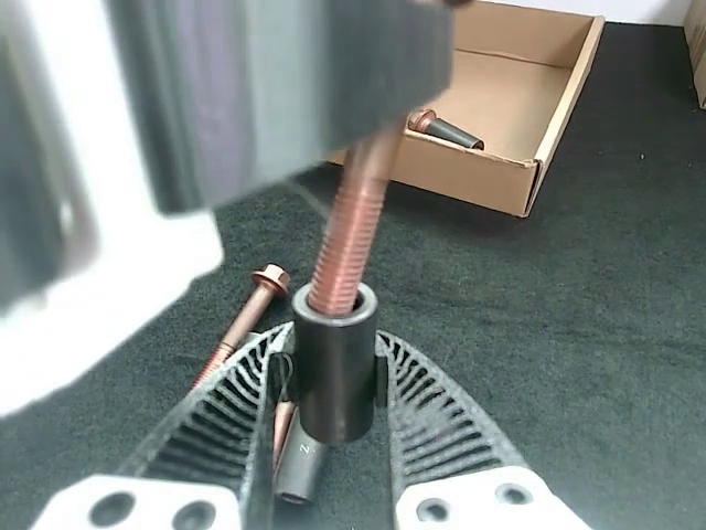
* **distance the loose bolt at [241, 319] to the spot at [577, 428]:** 156 mm
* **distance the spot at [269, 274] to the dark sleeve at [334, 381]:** 145 mm
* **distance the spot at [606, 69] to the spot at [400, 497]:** 372 mm
